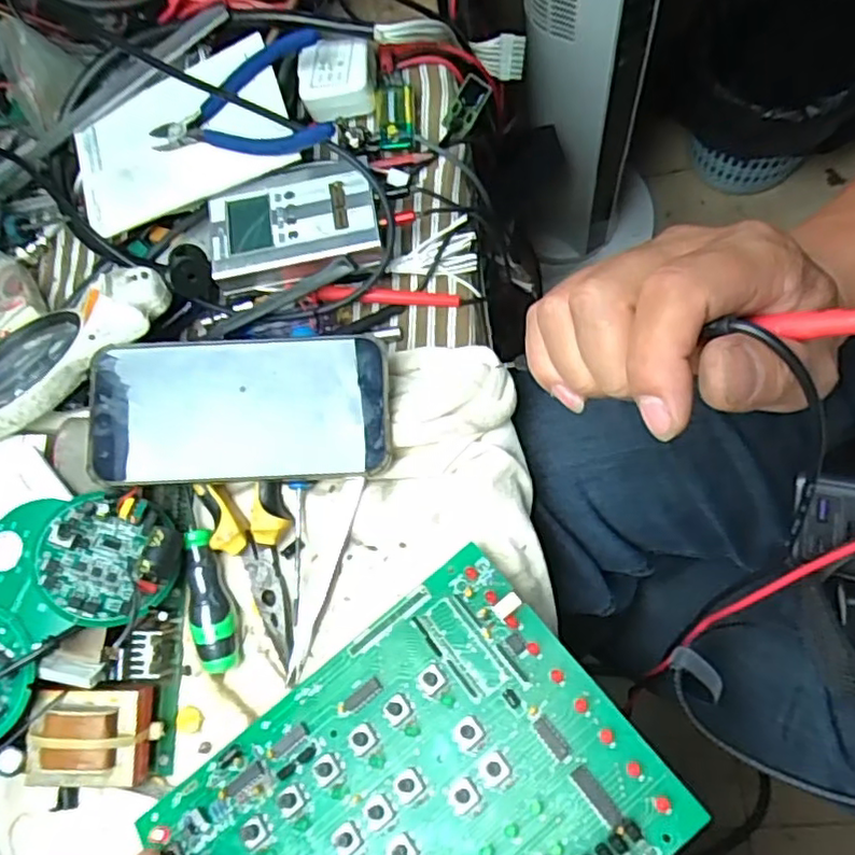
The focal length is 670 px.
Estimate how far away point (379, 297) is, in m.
0.404
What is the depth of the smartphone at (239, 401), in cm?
36.7
